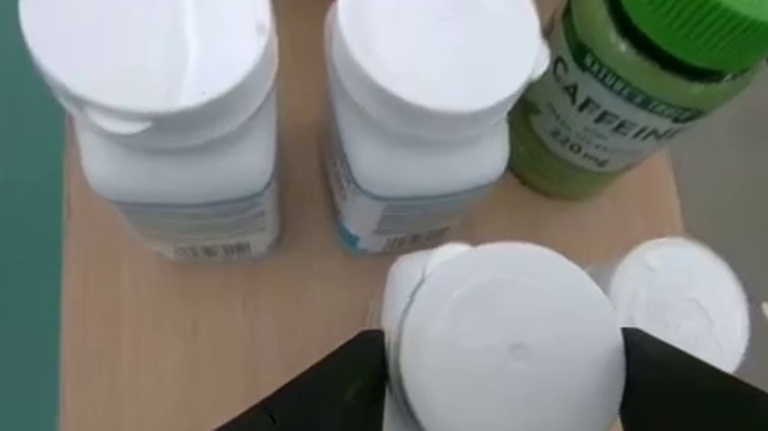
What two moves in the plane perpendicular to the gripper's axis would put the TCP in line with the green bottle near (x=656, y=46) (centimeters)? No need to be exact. right by 4, up by 5
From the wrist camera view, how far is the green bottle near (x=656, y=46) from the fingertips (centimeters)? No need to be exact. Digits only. 8
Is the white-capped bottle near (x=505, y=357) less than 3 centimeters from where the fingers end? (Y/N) Y
